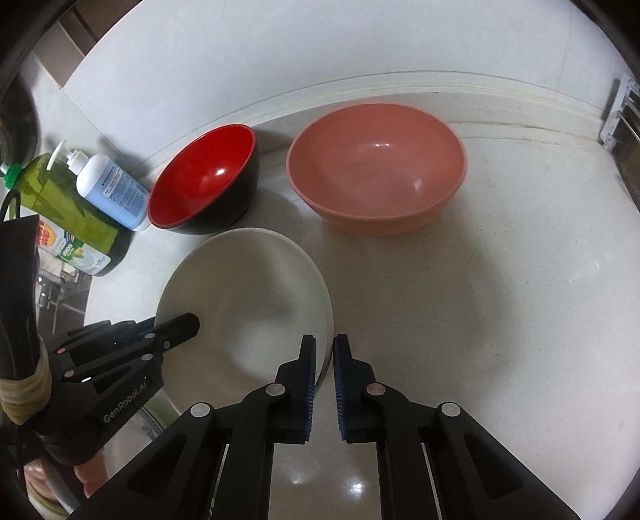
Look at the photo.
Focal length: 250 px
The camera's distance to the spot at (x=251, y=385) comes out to 6.2 inches.
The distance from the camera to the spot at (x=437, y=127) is 5.9 inches.
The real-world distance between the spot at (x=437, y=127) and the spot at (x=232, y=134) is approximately 7.1 inches.
